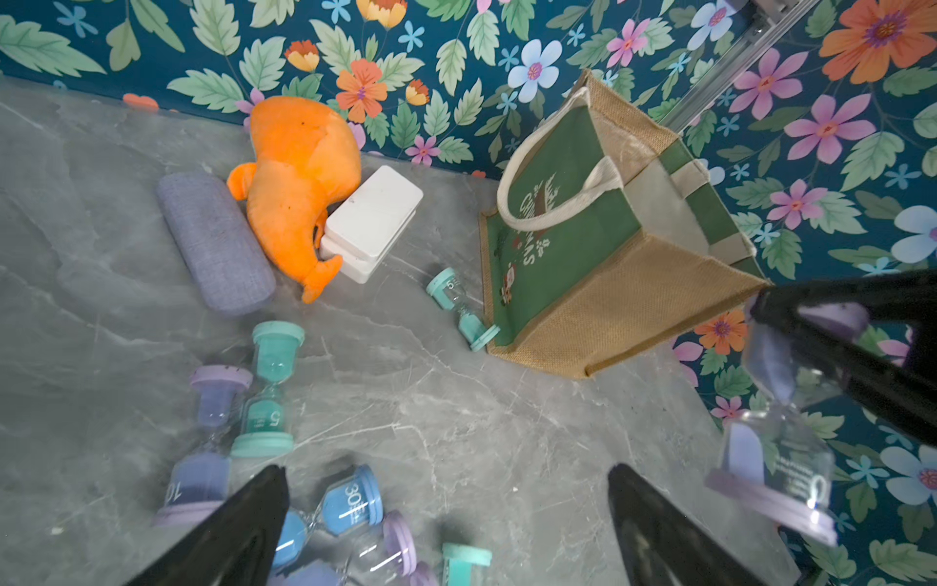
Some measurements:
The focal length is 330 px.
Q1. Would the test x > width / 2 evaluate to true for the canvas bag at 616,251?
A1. Yes.

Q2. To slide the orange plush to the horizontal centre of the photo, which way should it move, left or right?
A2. Right.

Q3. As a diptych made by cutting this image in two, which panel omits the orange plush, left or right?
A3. Right.

